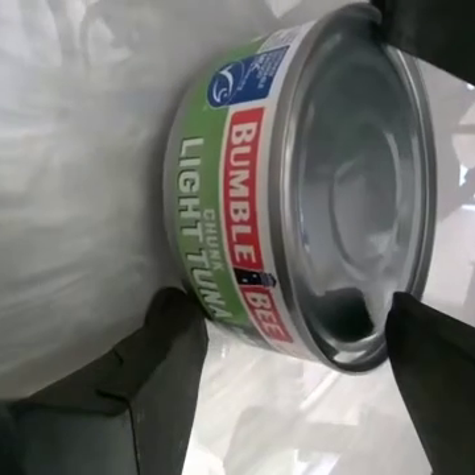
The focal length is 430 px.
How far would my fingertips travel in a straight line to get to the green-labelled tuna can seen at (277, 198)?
Around 0.043 meters.
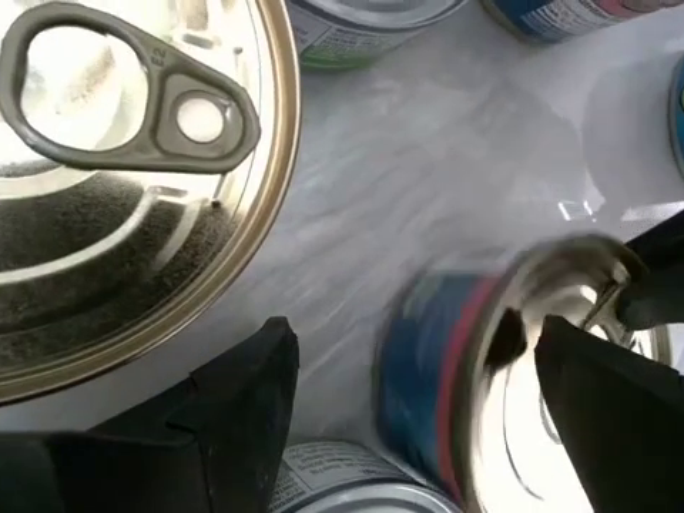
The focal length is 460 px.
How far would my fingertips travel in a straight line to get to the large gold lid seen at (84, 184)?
Around 0.075 meters.
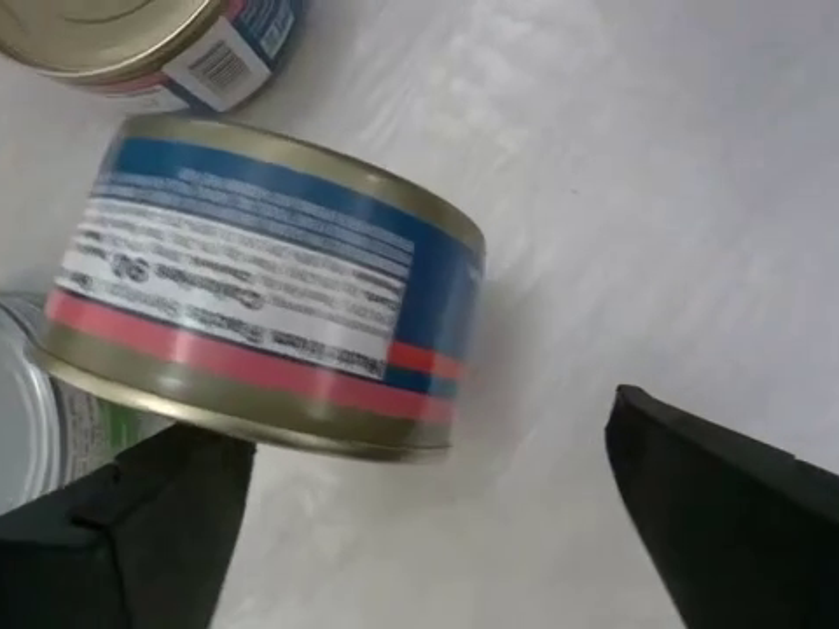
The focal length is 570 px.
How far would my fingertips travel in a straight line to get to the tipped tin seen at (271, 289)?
Around 0.046 meters.
